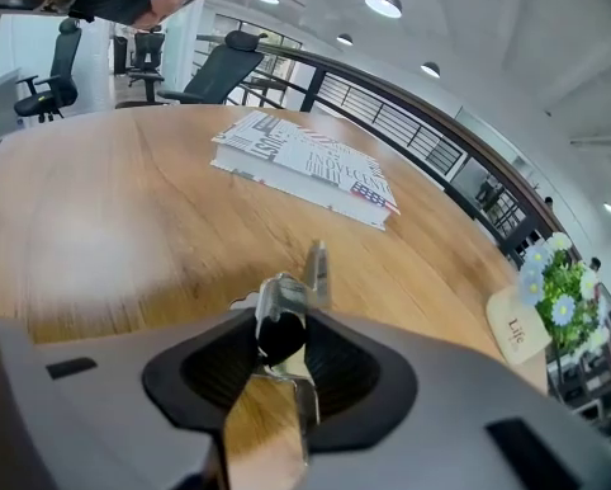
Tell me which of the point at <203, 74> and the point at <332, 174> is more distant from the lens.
The point at <203, 74>.
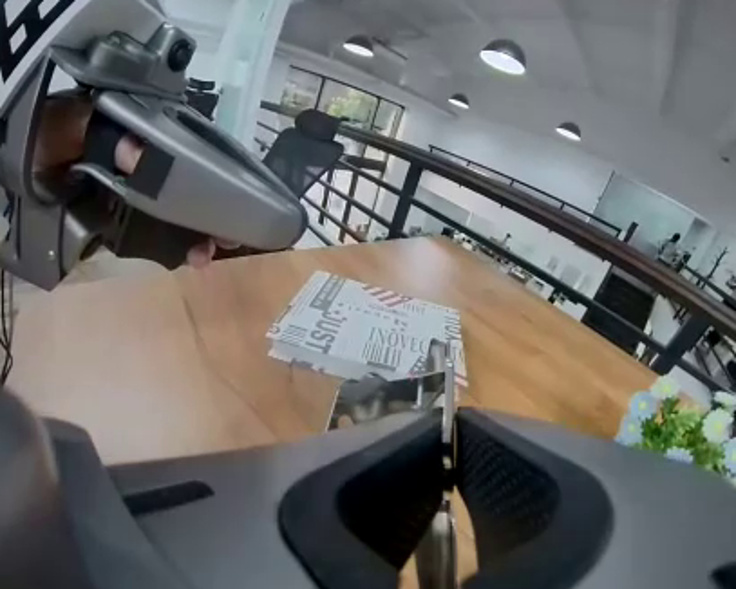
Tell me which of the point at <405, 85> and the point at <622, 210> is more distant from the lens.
The point at <405, 85>.
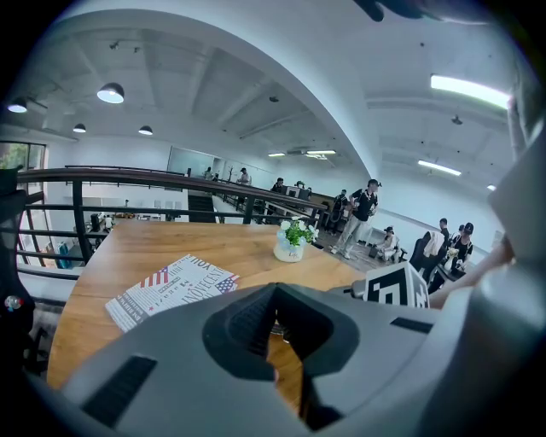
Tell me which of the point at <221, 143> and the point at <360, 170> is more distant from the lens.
The point at <221, 143>.
